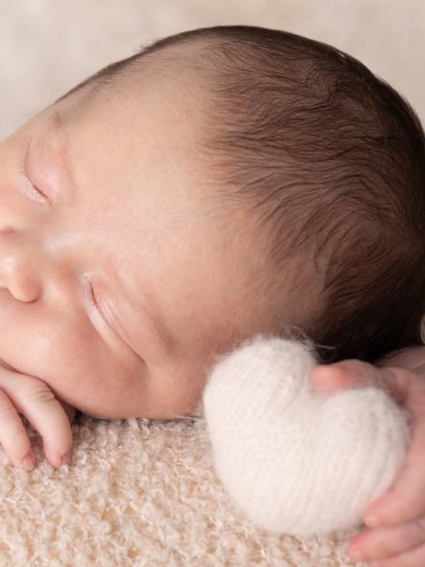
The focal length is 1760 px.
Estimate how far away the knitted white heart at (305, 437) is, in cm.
34.6
